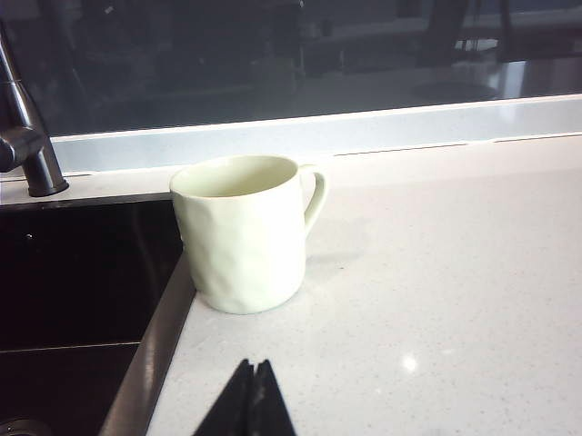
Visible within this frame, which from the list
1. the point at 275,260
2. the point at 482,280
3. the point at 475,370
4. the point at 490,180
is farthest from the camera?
the point at 490,180

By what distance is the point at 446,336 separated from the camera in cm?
25.7

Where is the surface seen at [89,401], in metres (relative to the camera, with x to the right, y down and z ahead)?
(-0.238, 0.213, 0.478)

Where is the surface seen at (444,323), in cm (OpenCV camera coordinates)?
(9.5, 6.9, 26.8)

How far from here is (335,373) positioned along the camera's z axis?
23.8 centimetres

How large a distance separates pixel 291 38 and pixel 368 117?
0.149 meters

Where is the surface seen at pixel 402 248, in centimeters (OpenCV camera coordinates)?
(9.1, 2.7, 35.4)

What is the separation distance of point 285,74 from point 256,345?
16.52 inches

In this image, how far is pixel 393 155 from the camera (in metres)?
0.578

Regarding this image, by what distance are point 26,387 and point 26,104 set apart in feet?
1.131

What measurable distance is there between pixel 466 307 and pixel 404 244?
9.0 cm

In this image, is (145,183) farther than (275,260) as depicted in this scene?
Yes

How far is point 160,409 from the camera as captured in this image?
0.224m

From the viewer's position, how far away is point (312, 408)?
0.218 meters

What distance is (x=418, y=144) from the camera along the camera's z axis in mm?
597

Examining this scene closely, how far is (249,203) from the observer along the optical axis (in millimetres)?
248

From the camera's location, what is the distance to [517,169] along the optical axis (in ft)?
1.623

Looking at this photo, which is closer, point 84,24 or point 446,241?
point 446,241

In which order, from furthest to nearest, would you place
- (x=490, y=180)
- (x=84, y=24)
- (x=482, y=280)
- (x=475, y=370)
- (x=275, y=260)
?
(x=84, y=24), (x=490, y=180), (x=482, y=280), (x=275, y=260), (x=475, y=370)

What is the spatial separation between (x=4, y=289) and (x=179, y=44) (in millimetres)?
388

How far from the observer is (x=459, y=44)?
1.840 ft

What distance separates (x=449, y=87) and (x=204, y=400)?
52.8 cm

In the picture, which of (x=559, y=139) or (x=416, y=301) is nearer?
(x=416, y=301)
